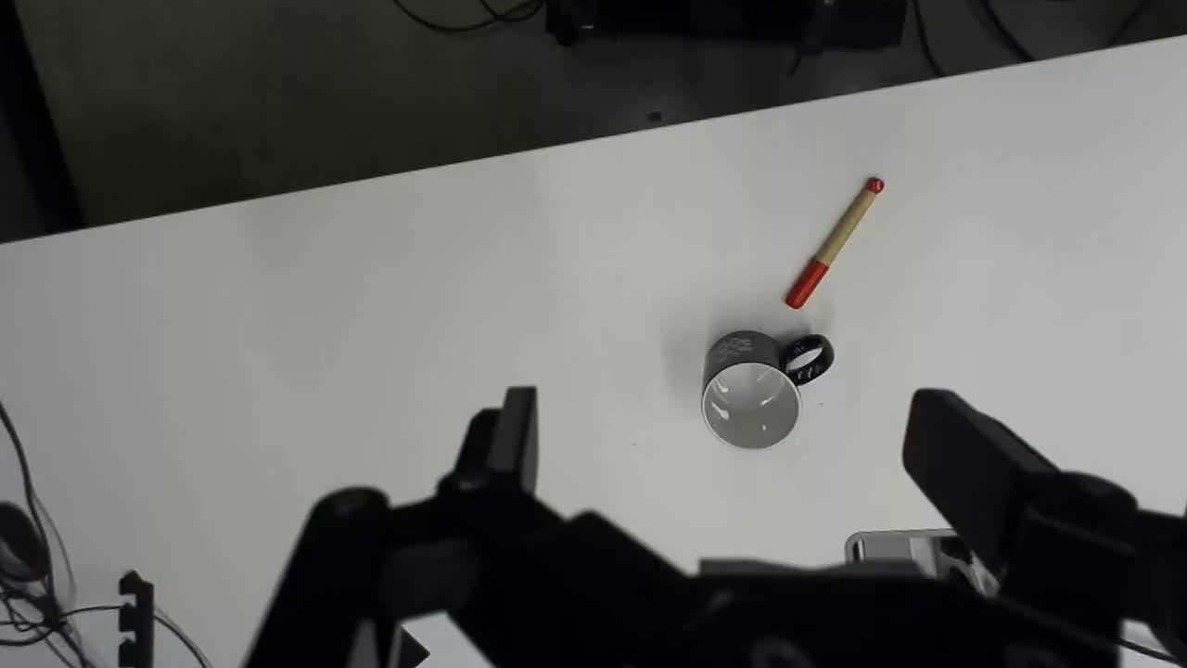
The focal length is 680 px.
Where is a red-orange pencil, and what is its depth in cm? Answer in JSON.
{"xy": [818, 267], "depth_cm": 64.3}
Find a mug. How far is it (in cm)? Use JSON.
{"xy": [752, 404], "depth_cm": 66.6}
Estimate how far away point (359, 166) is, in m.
1.586
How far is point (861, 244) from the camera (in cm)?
63.8
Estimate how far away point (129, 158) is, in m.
1.690
